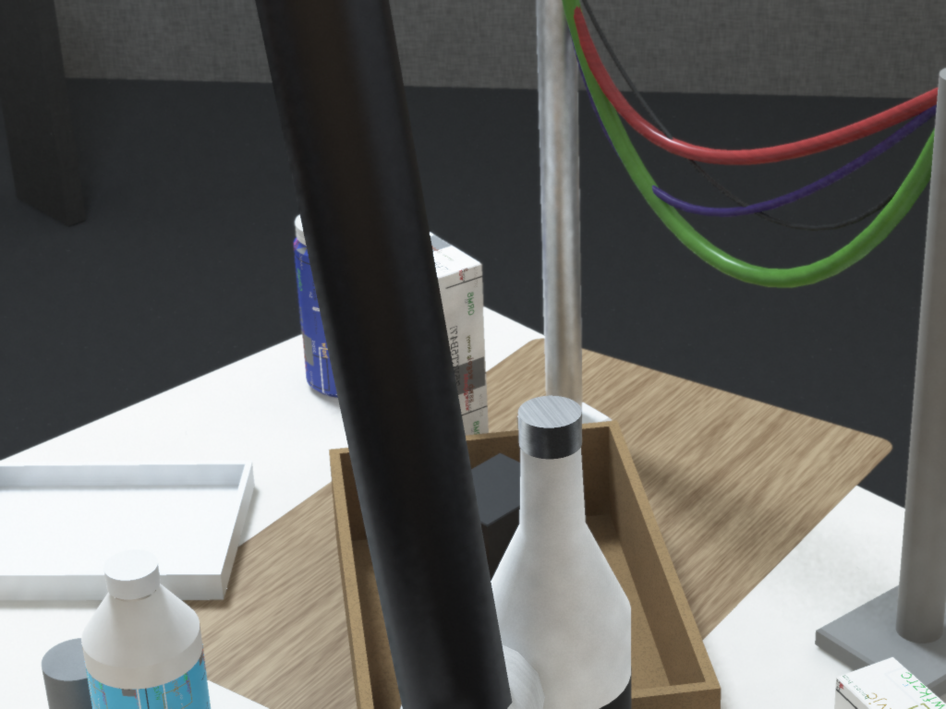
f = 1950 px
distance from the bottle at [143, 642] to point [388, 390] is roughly 0.3m
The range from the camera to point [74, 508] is 1.4m.
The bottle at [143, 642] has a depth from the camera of 1.1m.
